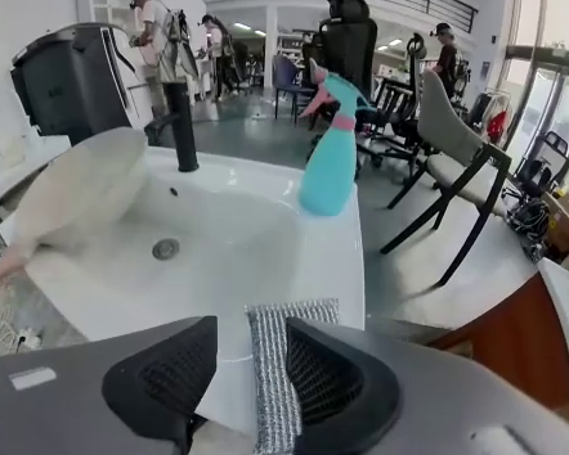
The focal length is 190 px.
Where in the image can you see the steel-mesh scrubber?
(278, 383)

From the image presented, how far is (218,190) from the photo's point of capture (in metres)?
0.35

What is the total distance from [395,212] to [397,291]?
1.905 ft

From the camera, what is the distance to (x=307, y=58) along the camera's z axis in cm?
206.4

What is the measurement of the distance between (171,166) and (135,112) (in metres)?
1.22

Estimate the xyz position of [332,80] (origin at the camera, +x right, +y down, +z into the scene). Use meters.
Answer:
(0.067, -0.186, 0.213)

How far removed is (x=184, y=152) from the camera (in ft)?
1.12

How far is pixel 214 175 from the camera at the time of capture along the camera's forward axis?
371 millimetres

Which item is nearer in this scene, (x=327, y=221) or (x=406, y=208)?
(x=327, y=221)

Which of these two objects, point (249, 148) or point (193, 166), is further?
point (249, 148)

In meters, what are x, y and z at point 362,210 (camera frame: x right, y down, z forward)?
(0.473, -0.102, 1.162)

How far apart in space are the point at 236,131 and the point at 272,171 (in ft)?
6.18

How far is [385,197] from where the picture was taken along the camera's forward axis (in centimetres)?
130.3

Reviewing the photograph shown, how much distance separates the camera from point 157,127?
24.0 centimetres

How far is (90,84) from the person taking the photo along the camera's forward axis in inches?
23.69

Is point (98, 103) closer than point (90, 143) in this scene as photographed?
No

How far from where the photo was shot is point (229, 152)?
156.4cm

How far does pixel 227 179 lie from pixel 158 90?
2523 millimetres
